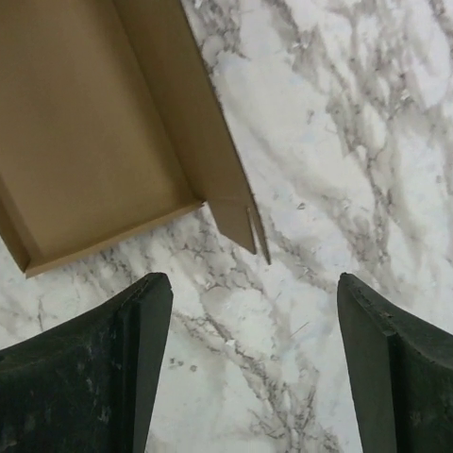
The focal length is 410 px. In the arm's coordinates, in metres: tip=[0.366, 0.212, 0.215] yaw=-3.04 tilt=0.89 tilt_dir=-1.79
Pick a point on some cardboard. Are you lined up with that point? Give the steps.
Cardboard: at (66, 85)
Spot straight below the gripper: (177, 242)
Offset right in the image ~ -0.078 m
Offset up in the image ~ 0.118 m
Image right, in the arm's axes = (cos(yaw), sin(yaw)) = (cos(-3.04), sin(-3.04)) = (-0.995, -0.101)
Image up, in the arm's axes = (-sin(yaw), cos(yaw)) = (0.101, -0.995)
Move = offset right * image right + offset up * image up = -0.078 * (-0.995, -0.101) + 0.118 * (0.101, -0.995) = (0.090, -0.110) m
Target = tip + move = (0.366, 0.212) + (0.090, -0.110) = (0.456, 0.102) m
Length of the move = sqrt(0.090**2 + (-0.110)**2) = 0.142 m
Lined up (within 0.02 m)? 0.142 >= 0.02, so no
